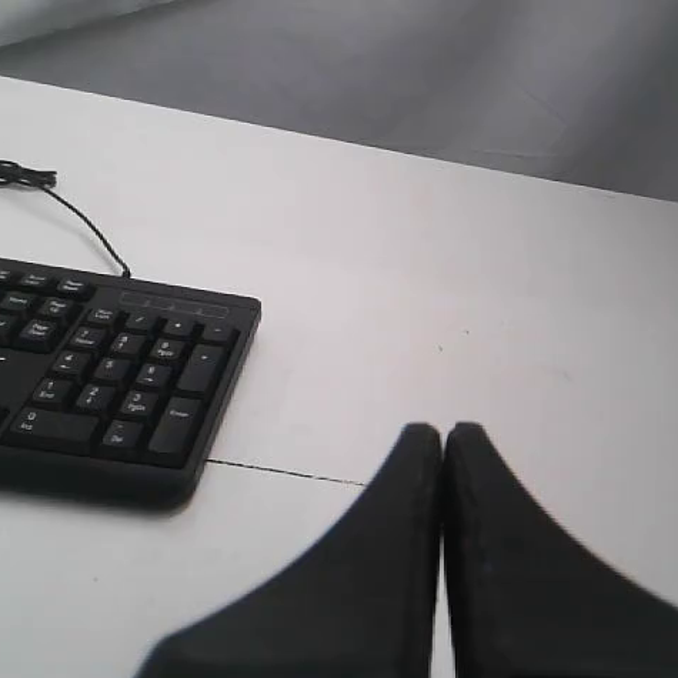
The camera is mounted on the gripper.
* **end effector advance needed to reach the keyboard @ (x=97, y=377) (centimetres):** 20
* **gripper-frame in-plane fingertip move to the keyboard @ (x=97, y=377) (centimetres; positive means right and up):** [-15, -7]
